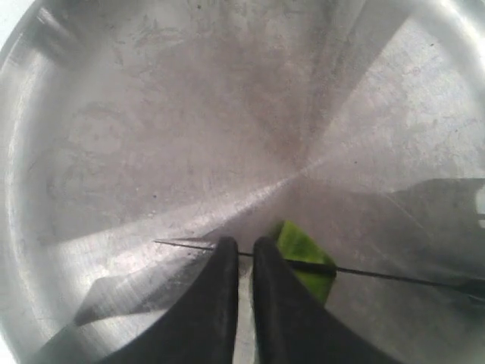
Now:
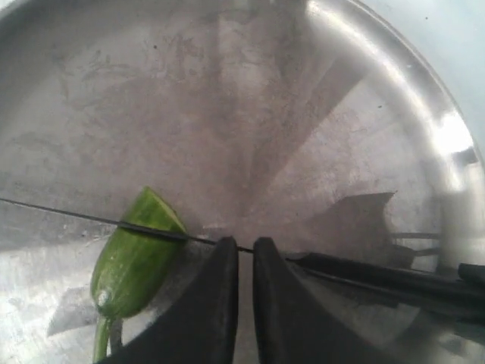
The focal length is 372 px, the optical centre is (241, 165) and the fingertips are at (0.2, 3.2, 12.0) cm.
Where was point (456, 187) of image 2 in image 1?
out of view
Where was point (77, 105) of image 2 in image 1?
[133, 72]
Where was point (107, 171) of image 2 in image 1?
[169, 134]
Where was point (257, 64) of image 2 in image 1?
[301, 13]
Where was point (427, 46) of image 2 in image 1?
out of view
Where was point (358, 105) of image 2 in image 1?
[409, 44]
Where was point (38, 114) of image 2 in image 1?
[97, 84]
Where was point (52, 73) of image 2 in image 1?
[106, 43]
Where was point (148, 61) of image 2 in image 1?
[193, 21]
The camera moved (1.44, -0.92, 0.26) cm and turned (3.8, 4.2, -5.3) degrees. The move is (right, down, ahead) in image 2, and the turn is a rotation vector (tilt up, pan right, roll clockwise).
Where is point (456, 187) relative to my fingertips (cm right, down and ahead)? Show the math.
Same point in image 1: out of view, so can't triangulate
Estimated depth ≈ 20.4 cm
Right of the camera ≈ 11.6 cm
Down from the camera ≈ 1.2 cm
From the fingertips = (right, down, depth) − fingertips = (11.6, 1.2, 20.4) − (0.2, 3.2, 12.0) = (11.4, -2.0, 8.4) cm
Is that point where the fingertips would close? no
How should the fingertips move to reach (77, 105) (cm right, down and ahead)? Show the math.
Same point in image 1: (133, 72)
Lens distortion: small
Corrected for the turn = (133, 72) rotated by (-3.8, -4.2, 5.3) degrees = (113, 85)
Parallax in x = 113 − 77 = 36 px
Pixels from centre = 113 − 241 = -128 px
Depth = (focal length × move right − pixels from centre × move ahead) / parallax = (372 × 1.44 − (-128) × 0.26) / 36 = (535.68 − (-33.28)) / 36 = 568.96 / 36 = 15.8 cm
Right of the camera = (x − centre x) × depth / focal length = (77 − 241) × 15.8 / 372 = -7.0 cm
Down from the camera = (y − centre y) × depth / focal length = (105 − 165) × 15.8 / 372 = -2.5 cm
From the fingertips = (right, down, depth) − fingertips = (-7.0, -2.5, 15.8) − (0.2, 3.2, 12.0) = (-7.2, -5.7, 3.8) cm
Is that point where the fingertips would close? no
